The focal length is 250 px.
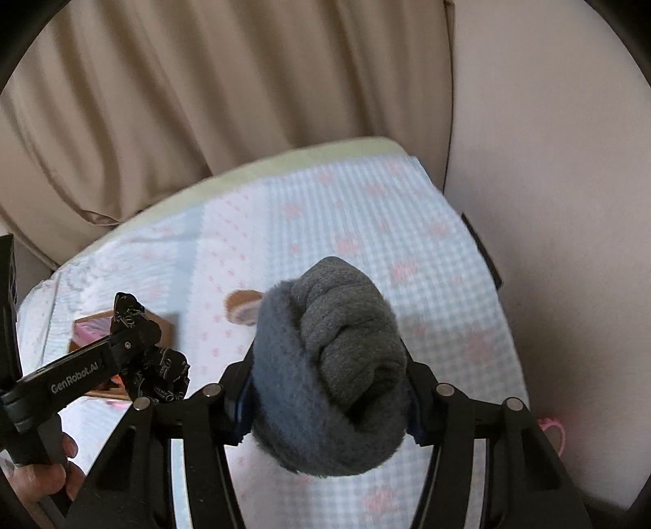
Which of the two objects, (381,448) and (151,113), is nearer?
(381,448)

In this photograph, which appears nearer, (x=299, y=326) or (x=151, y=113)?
(x=299, y=326)

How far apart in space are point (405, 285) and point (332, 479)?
29.1 cm

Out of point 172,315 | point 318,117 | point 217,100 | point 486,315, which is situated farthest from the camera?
point 318,117

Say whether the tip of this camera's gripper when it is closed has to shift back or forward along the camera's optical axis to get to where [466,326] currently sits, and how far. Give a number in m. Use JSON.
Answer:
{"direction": "forward", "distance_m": 0.166}

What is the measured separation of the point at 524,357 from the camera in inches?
15.87

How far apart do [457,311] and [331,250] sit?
0.225 metres

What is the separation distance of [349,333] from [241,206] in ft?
1.720

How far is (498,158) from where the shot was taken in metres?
0.388

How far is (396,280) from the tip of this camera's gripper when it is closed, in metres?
0.255

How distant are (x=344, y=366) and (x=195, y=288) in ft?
1.475

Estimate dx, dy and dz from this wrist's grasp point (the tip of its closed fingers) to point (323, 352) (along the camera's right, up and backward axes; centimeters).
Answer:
(-0.1, 1.1, 5.1)

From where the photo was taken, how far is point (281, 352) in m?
0.080

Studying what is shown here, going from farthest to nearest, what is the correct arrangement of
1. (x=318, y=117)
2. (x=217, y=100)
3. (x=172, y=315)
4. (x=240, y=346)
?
(x=318, y=117) → (x=217, y=100) → (x=172, y=315) → (x=240, y=346)

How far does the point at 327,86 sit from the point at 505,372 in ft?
2.416

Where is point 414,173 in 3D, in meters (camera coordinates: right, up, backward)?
(0.195, 0.217, -0.483)

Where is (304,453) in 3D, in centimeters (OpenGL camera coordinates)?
(-0.6, -5.7, -6.3)

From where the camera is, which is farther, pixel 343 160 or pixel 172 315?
pixel 343 160

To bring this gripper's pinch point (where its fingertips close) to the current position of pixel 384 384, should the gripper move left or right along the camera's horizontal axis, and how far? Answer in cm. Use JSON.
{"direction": "right", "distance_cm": 1.9}

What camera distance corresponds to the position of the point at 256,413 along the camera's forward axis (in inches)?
3.07

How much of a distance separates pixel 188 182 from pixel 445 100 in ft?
2.666

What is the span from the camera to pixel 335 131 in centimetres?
65.5

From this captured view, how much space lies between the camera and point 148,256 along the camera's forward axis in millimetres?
527

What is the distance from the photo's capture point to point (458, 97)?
0.433 m

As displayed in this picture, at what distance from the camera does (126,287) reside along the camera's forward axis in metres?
0.493

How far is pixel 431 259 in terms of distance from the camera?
36.4 cm

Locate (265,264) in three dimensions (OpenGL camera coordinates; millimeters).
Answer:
(-104, 16, -432)
